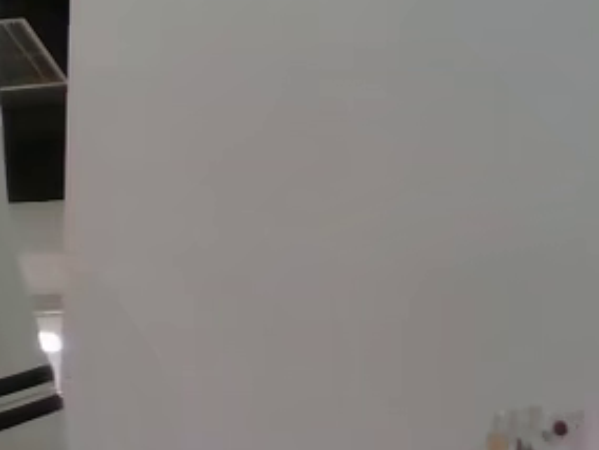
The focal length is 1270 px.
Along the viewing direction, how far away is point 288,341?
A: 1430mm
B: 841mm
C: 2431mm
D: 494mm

B

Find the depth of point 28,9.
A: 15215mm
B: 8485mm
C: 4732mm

C

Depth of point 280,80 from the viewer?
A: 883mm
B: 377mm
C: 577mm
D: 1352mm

A

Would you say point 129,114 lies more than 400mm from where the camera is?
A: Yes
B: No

A

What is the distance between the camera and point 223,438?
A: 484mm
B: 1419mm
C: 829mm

C

